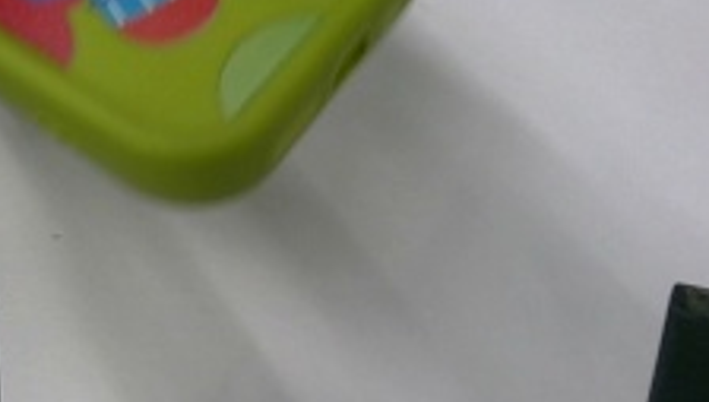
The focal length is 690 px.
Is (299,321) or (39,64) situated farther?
(299,321)

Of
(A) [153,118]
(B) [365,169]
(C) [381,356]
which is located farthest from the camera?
(B) [365,169]

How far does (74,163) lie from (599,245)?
0.139m

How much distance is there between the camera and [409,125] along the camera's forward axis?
0.191 m

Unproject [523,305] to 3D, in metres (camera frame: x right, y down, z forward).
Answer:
(0.038, 0.024, 0.165)

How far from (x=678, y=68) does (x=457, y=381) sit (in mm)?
107

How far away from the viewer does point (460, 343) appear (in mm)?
160

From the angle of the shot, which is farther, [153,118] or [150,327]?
[150,327]

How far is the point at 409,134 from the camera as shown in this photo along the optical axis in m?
0.189

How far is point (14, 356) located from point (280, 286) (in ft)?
0.224

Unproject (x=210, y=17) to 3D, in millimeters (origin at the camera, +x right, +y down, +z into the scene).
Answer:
(-22, -28, 105)

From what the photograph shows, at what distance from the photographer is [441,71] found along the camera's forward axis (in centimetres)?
20.0

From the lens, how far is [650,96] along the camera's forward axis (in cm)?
19.5

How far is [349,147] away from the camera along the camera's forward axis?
187mm

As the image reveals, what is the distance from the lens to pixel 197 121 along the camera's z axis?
0.310ft

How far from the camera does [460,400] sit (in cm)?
15.3

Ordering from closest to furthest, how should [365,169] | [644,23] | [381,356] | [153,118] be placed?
[153,118] → [381,356] → [365,169] → [644,23]

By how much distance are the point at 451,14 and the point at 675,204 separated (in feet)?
0.265

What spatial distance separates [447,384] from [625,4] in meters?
0.123

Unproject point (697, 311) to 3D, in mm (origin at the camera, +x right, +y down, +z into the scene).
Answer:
(40, 13, 87)

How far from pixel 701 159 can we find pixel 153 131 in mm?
145

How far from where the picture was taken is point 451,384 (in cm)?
15.5

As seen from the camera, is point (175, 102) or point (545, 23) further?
point (545, 23)
